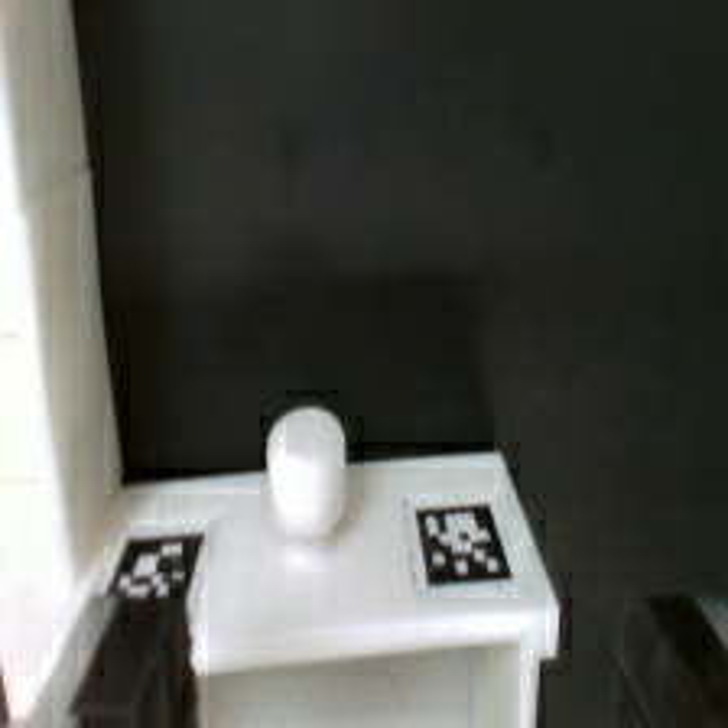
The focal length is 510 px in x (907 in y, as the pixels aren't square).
(1) Depth to the knob at [307, 469], please. Give it in m.
Solution: It's 0.115 m away.
(2) What depth does the camera see the spot at pixel [203, 628] at? Give it in m.
Solution: Its depth is about 0.114 m.
(3) What's the length of the vector from the spot at pixel [203, 628] to the knob at [307, 469]? Give it in m.
Solution: 0.030 m or so.
(4) How far does the spot at pixel [102, 518] lie from the point of view of this shot? Give it in m.
Solution: Depth: 0.138 m.
(5) Need depth of the spot at pixel [641, 424] from the camera. Give it in m.
Solution: About 0.156 m.
(6) Let me check the distance from the spot at pixel [339, 294] to the spot at pixel [511, 151]. Give it in m.
Solution: 0.051 m or so.
(7) Give me the range from the camera to the spot at pixel [339, 294]. Give it in m.
Solution: The depth is 0.143 m.
(8) So how far away from us is the spot at pixel [420, 173] in this picture? Give it in m.
Solution: Estimated at 0.137 m.
